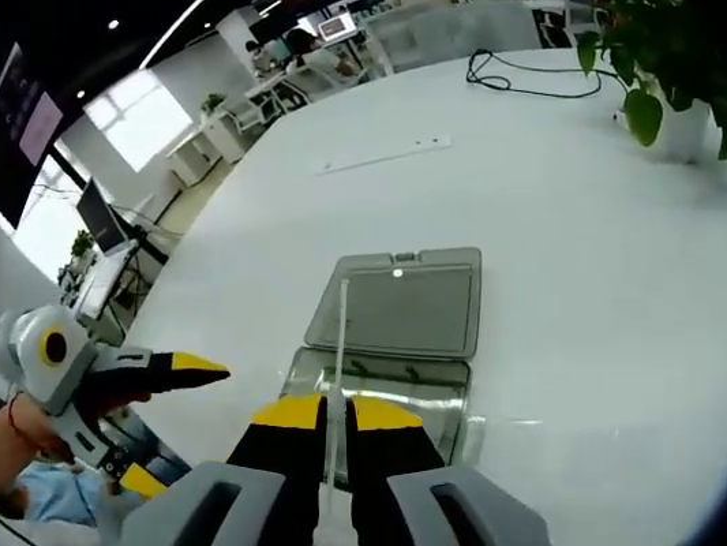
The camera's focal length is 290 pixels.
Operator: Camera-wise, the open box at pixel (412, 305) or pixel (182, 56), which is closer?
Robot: open box at pixel (412, 305)
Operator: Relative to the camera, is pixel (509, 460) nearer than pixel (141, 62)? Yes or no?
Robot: Yes
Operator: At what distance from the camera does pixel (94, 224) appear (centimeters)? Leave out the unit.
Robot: 62.8
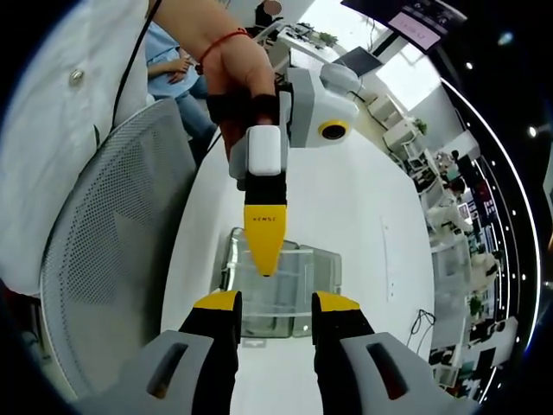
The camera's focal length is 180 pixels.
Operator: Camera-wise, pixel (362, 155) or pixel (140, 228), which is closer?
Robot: pixel (140, 228)
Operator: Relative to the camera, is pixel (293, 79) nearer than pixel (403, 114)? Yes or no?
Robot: Yes
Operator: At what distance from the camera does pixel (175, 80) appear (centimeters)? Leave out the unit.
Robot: 58.1
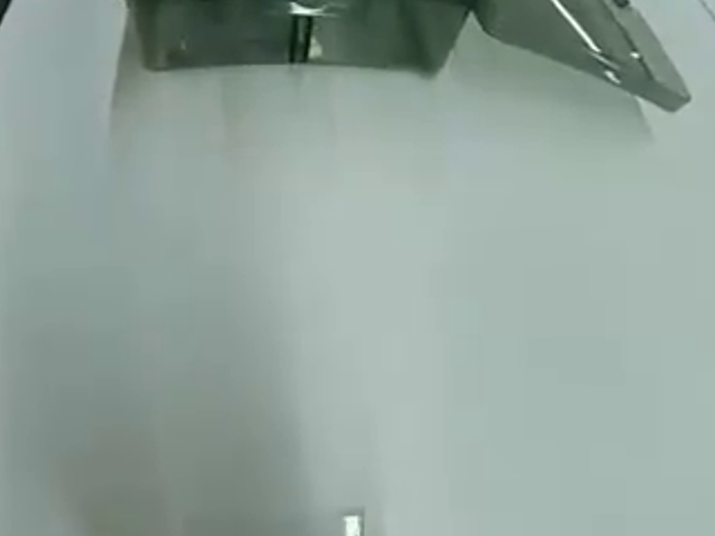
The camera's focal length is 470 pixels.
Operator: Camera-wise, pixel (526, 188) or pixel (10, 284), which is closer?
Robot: pixel (10, 284)
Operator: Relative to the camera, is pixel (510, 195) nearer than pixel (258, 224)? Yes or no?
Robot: No
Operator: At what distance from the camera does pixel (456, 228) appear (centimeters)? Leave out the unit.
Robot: 15.0
